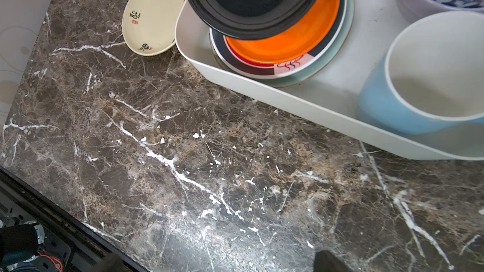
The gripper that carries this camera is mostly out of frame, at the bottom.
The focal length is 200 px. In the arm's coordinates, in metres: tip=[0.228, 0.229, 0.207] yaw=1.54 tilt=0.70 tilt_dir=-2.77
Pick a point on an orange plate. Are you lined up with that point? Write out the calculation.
Orange plate: at (289, 41)
Where the gripper would land if lowered straight down: (262, 211)
Gap right in the image: about 0.047 m
Gap up in the image: about 0.207 m
Image right, in the arm's axes = (cos(yaw), sin(yaw)) = (cos(1.54), sin(1.54)) = (0.031, 1.000)
Image up, in the arm's axes = (-sin(yaw), cos(yaw)) = (-1.000, 0.031)
Move = gap right * image right + gap up * image up = 0.047 * (0.031, 1.000) + 0.207 * (-1.000, 0.031) = (-0.206, 0.053) m
Goal = tip + move = (0.228, 0.229) + (-0.206, 0.053) = (0.022, 0.282) m
Length of the move = sqrt((-0.206)^2 + 0.053^2) = 0.213 m
Lined up (within 0.02 m)? 0.213 >= 0.02, so no
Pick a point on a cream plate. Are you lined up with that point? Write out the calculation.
Cream plate: at (151, 20)
Where the gripper would land if lowered straight down: (262, 211)
Gap right in the image: about -0.196 m
Gap up in the image: about 0.328 m
Image right, in the arm's axes = (cos(yaw), sin(yaw)) = (cos(1.54), sin(1.54)) = (0.031, 1.000)
Image up, in the arm's axes = (-sin(yaw), cos(yaw)) = (-1.000, 0.031)
Move = gap right * image right + gap up * image up = -0.196 * (0.031, 1.000) + 0.328 * (-1.000, 0.031) = (-0.334, -0.186) m
Goal = tip + move = (0.228, 0.229) + (-0.334, -0.186) = (-0.106, 0.043) m
Length of the move = sqrt((-0.334)^2 + (-0.186)^2) = 0.382 m
Lined up (within 0.02 m)? 0.382 >= 0.02, so no
